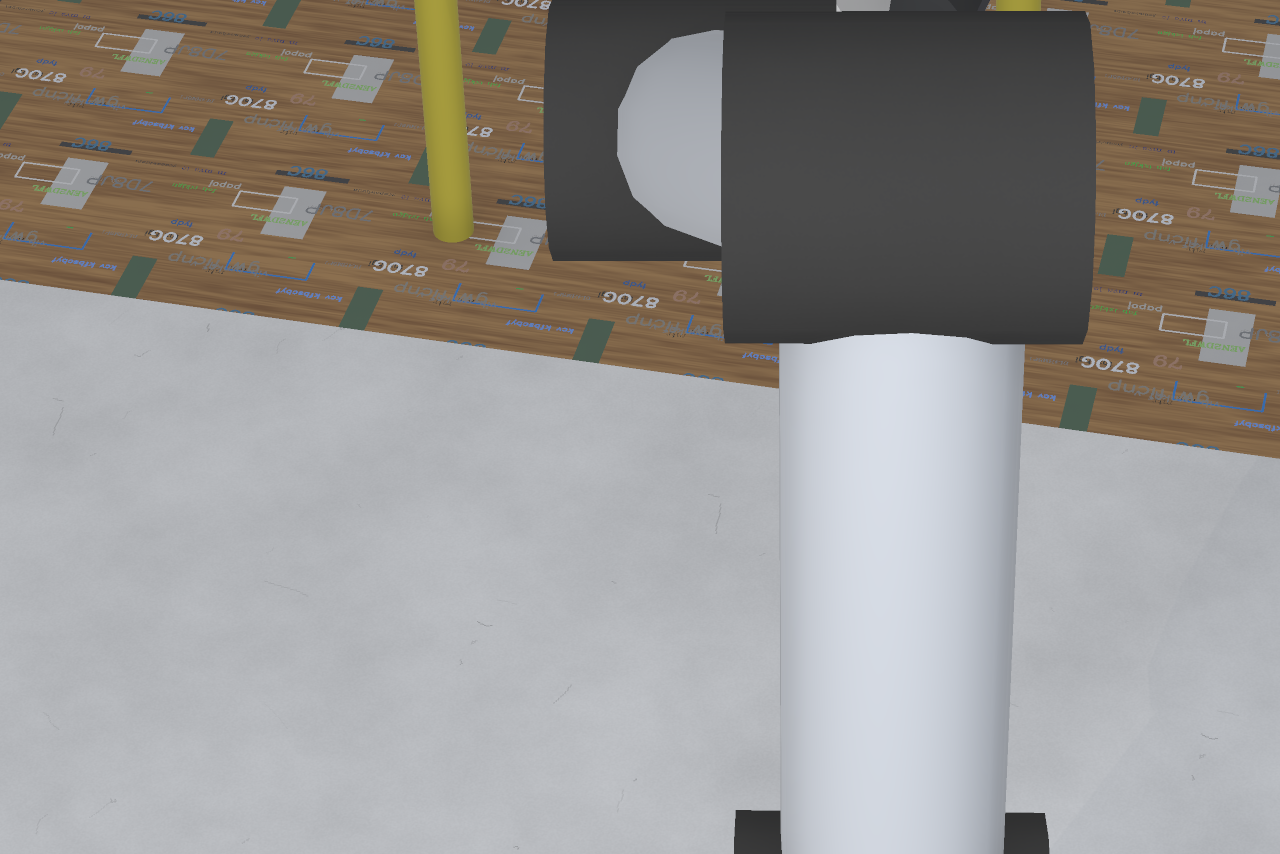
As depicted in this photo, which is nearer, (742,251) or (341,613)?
(742,251)

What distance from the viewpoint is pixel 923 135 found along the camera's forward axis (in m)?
0.767

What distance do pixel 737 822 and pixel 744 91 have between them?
22.7 cm

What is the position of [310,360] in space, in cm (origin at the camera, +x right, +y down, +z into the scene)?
(-11.4, -2.3, 128.5)

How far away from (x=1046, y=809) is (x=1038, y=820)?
0.195 metres

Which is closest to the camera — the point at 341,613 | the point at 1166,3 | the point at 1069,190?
the point at 1069,190

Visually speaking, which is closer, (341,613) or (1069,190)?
(1069,190)

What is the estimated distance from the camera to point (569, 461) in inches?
48.89

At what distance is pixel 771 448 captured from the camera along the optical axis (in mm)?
1244

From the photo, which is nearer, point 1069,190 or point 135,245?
point 1069,190

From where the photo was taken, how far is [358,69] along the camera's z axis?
105.61 inches

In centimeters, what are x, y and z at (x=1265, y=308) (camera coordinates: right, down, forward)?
(41.3, -7.8, 244.8)

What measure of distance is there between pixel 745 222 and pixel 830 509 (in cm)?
8.5

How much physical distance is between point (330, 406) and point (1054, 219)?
0.536 meters

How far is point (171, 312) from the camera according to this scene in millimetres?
1308

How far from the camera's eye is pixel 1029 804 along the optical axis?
111.8 centimetres

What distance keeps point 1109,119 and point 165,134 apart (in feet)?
2.190

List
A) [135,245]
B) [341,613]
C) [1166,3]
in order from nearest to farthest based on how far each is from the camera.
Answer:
[341,613] < [135,245] < [1166,3]

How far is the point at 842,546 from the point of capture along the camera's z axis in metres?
0.830

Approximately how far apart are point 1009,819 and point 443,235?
1.632 meters

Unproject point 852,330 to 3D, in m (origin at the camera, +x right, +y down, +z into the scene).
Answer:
(0.045, -0.021, 0.790)

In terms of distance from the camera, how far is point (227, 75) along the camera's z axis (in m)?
2.681

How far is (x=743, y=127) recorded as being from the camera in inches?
30.29
